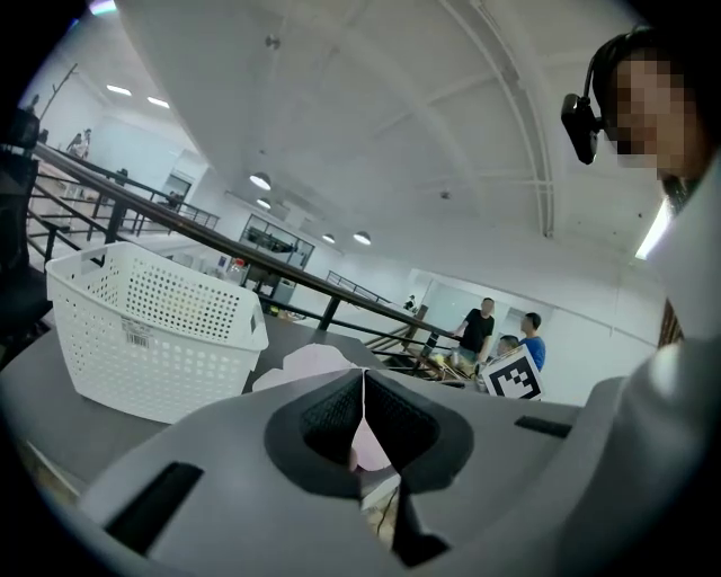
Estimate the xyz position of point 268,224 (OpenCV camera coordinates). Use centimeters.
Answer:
(-369.0, -239.1, 597.0)

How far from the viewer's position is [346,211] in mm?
5598

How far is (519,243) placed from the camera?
9.263 feet

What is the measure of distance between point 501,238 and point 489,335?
221.4 centimetres

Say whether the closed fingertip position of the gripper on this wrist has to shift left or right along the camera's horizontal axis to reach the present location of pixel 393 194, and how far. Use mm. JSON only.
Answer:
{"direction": "right", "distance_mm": 768}

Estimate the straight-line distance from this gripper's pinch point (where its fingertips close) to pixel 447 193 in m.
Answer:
2.91

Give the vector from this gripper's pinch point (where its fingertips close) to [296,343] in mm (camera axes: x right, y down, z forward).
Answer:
(-296, 197, 583)

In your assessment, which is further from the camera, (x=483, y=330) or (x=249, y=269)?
(x=249, y=269)

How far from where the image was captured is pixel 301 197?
18.459ft

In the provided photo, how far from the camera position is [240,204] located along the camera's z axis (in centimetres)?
551.5

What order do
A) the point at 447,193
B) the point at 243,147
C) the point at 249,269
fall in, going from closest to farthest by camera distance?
the point at 447,193
the point at 243,147
the point at 249,269

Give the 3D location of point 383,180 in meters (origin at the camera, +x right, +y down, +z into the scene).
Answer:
(0.484, -2.477, 3.633)

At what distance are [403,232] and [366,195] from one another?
1.63 metres

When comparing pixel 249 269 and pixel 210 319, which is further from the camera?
pixel 249 269

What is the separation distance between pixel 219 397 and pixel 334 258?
6.83 meters

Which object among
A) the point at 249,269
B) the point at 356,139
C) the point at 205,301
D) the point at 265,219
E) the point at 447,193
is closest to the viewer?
the point at 205,301

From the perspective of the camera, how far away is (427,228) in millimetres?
4568

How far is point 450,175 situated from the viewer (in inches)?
106.88

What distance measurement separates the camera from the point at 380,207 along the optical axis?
185.98 inches

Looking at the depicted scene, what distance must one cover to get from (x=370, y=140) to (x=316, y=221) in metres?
4.19

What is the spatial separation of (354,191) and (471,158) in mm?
3082

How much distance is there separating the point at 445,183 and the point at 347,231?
439.9 cm

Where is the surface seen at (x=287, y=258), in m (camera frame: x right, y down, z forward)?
(-2.941, -1.065, 6.307)

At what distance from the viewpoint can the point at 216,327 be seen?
1.138ft

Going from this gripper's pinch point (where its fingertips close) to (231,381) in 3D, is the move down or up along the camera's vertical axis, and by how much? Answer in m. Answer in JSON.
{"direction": "down", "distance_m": 0.085}

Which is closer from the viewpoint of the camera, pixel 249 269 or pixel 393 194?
pixel 393 194

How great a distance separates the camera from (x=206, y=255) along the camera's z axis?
5.53 meters
